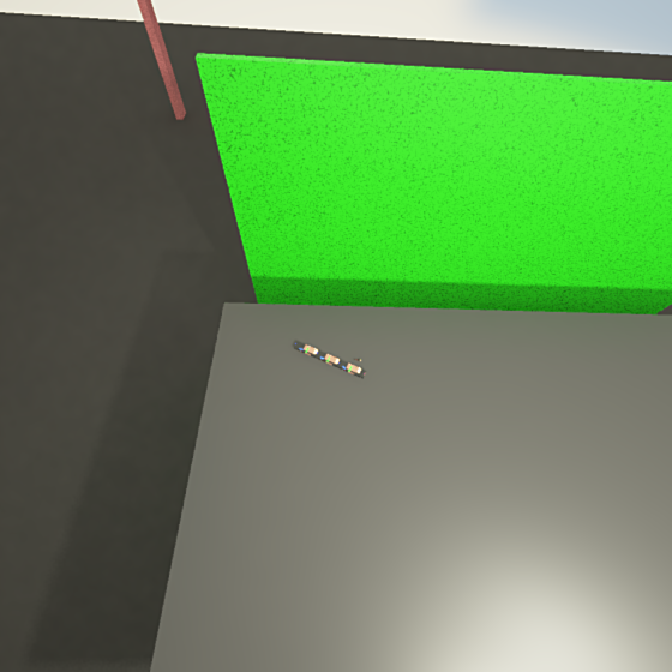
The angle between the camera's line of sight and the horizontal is 60°.
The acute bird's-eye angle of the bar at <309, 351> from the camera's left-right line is 25°.
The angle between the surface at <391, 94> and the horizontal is 90°.
